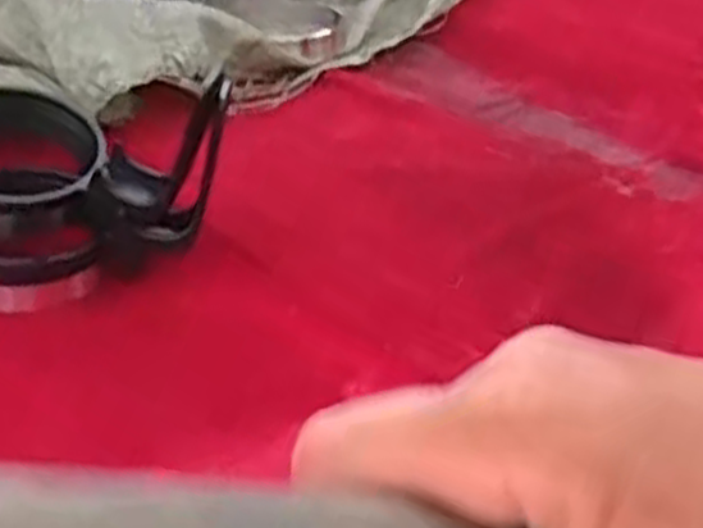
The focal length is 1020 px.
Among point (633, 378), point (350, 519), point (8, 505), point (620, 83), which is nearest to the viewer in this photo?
point (8, 505)

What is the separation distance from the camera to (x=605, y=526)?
0.17 m

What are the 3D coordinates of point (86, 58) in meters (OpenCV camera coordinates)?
(-0.123, -0.095, 0.472)

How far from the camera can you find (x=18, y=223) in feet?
1.31

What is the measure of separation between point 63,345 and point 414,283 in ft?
0.45

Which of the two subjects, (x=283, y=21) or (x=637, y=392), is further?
(x=283, y=21)

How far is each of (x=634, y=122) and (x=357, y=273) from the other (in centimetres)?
20.4

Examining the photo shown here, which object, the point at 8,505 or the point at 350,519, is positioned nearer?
the point at 8,505

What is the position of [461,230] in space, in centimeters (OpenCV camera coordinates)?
(4.8, -1.5, 44.4)

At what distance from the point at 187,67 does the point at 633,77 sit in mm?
262

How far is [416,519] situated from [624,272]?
275mm

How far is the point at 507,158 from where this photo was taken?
1.633 ft

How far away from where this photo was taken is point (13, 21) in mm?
485

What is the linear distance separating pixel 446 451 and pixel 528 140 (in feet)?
1.18

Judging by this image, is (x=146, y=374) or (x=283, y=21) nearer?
(x=146, y=374)

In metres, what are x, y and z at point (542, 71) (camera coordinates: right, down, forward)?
(0.108, -0.109, 0.578)

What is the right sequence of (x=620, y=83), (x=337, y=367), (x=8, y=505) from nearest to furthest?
(x=8, y=505) → (x=337, y=367) → (x=620, y=83)

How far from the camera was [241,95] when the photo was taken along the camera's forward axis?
52.7 cm

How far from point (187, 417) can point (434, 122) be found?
0.22 meters

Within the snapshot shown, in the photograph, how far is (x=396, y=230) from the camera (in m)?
0.44

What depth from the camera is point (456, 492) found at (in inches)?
6.96

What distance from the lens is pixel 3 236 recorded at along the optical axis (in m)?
0.40

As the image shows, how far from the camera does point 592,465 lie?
6.73 inches
